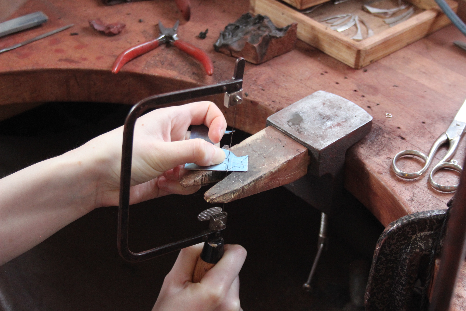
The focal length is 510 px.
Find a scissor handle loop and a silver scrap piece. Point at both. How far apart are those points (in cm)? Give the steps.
Scissor handle loop: pixel (405, 173), depth ≈ 44.8 cm
Silver scrap piece: pixel (224, 165), depth ≈ 43.3 cm
Difference in the image plane ≈ 15.8 cm
Depth difference = 44.8 - 43.3 = 1.5 cm
Straight-line distance = √(difference in the image plane² + depth difference²) = √(15.8² + 1.5²) = 15.9 cm
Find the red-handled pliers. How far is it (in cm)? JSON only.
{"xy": [167, 40], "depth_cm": 62.5}
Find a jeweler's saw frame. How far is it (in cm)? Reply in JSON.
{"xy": [127, 159], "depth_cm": 36.6}
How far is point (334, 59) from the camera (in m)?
0.604
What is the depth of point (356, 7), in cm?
67.8
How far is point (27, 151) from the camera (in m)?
0.746
